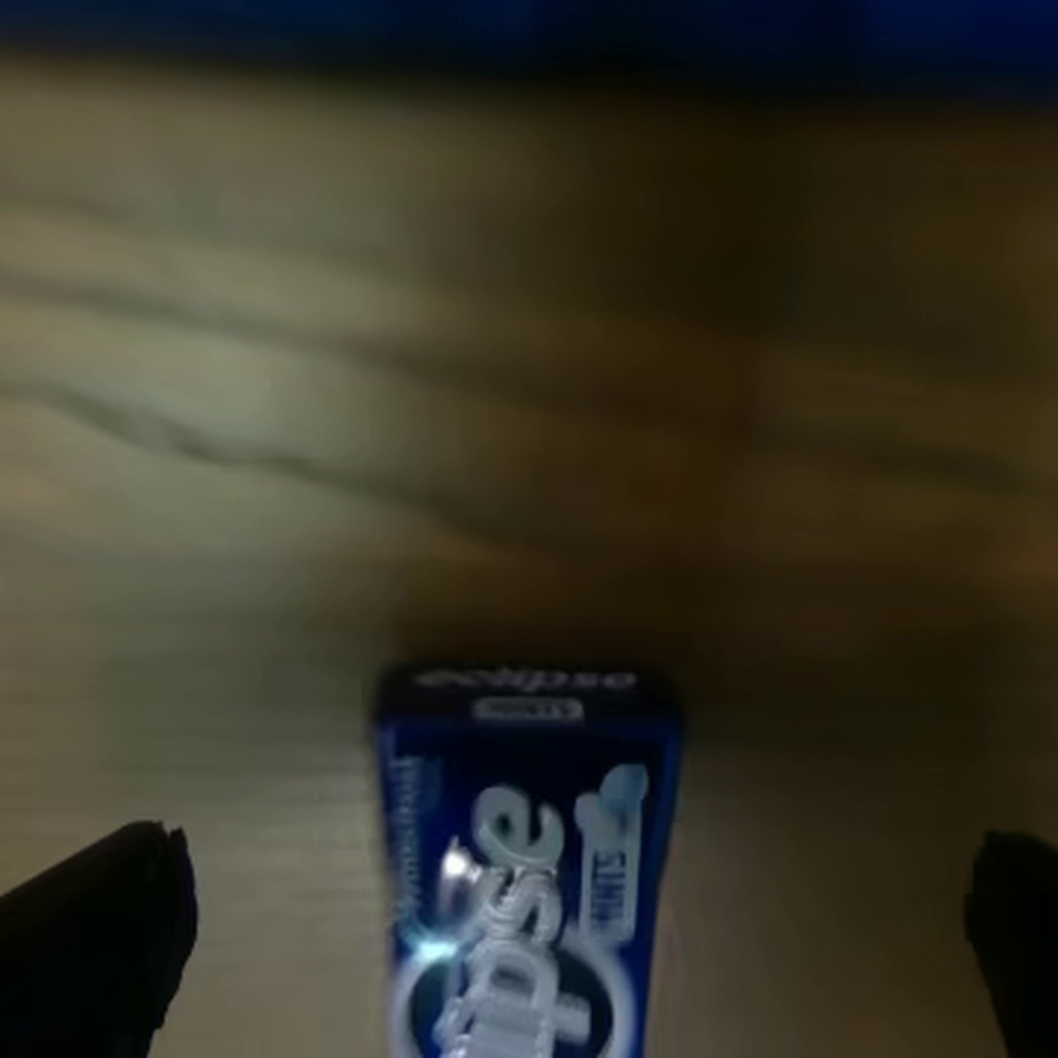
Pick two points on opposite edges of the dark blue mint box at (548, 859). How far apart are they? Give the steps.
True size ≈ 3.7 cm
Edge pixels: (389, 859), (665, 859)
Size in the image = 665 − 389 = 276 px
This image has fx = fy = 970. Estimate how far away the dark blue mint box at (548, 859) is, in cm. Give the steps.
Depth = focal length × true size ÷ size in the image = 970 × 3.7 ÷ 276 = 13.0 cm
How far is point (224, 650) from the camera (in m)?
0.146
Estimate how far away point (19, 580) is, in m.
0.142
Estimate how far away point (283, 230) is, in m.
0.137
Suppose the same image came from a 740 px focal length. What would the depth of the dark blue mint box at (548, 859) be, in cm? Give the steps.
Depth = focal length × true size ÷ size in the image = 740 × 3.7 ÷ 276 = 9.9 cm
